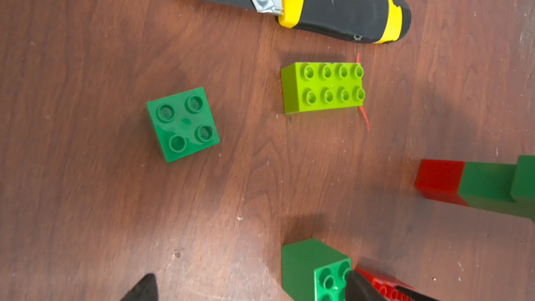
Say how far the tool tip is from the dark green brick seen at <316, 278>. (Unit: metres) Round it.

The fingertips are 0.07 metres from the dark green brick seen at <316, 278>.

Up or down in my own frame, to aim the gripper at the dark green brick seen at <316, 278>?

For pointing at the dark green brick seen at <316, 278>, the required vertical shift in the gripper's frame is down.

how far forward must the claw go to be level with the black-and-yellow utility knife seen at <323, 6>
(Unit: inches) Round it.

Roughly 5 inches.

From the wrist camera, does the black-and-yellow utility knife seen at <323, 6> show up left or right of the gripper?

Confirmed: right.

